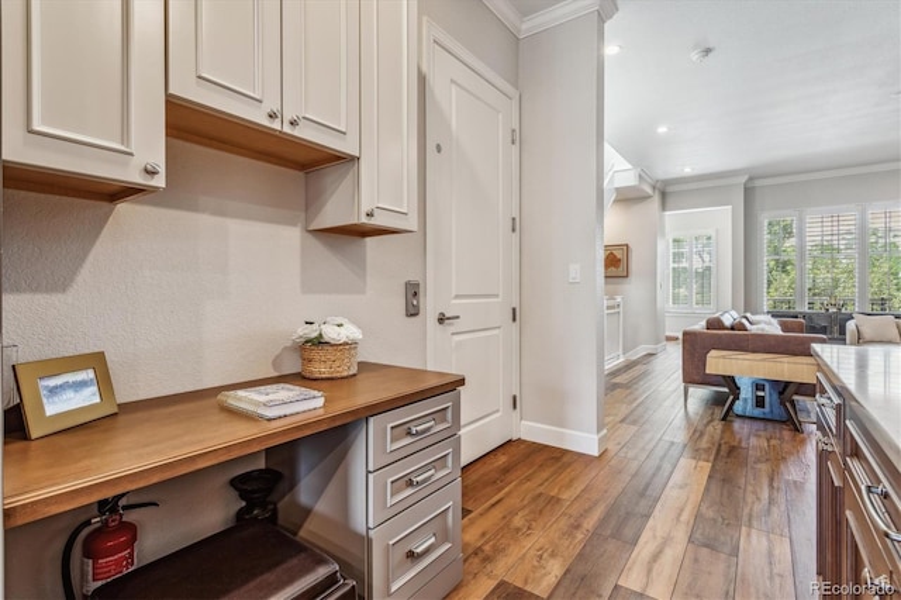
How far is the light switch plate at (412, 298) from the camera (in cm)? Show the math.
Opposite edges: (412, 280), (412, 317)
Real span ≈ 18.4 cm
Span in the image = 317 - 280 = 37 px
Focal length ≈ 450 px
Depth = focal length * real span / span in the image = 450 * 18.4 / 37 = 223.8 cm
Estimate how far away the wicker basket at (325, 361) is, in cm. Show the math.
Opposite edges: (300, 361), (358, 361)
Real span ≈ 20.0 cm
Span in the image = 358 - 300 = 58 px
Depth = focal length * real span / span in the image = 450 * 20.0 / 58 = 155.2 cm
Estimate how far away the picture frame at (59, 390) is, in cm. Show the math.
Opposite edges: (19, 403), (113, 385)
Real span ≈ 21.6 cm
Span in the image = sqrt((113 - 19)^2 + (403 - 385)^2) = 96 px
Depth = focal length * real span / span in the image = 450 * 21.6 / 96 = 101.2 cm
